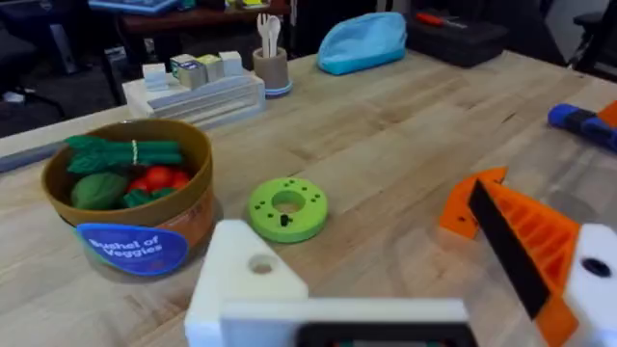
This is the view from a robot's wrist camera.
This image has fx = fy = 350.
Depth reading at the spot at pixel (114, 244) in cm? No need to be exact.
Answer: Its depth is about 28 centimeters.
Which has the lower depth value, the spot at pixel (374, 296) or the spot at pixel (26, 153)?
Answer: The spot at pixel (374, 296) is nearer the lens.
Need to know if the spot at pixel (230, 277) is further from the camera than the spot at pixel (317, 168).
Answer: no
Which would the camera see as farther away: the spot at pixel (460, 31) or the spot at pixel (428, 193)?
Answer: I think the spot at pixel (460, 31).
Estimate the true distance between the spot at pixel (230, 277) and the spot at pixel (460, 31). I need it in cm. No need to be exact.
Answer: It comes to 82 centimeters.
